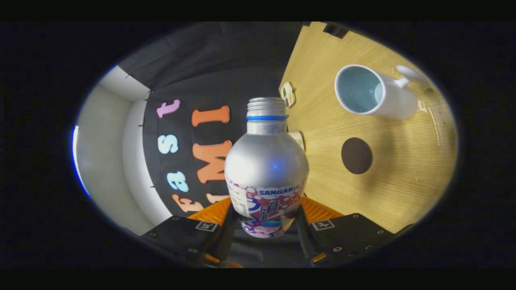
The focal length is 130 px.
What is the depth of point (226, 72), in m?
0.67
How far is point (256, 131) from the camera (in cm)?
8.5
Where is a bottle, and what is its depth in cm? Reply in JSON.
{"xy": [266, 167], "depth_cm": 7.4}
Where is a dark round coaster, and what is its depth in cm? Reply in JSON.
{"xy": [355, 152], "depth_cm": 17.6}
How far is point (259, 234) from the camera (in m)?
0.11
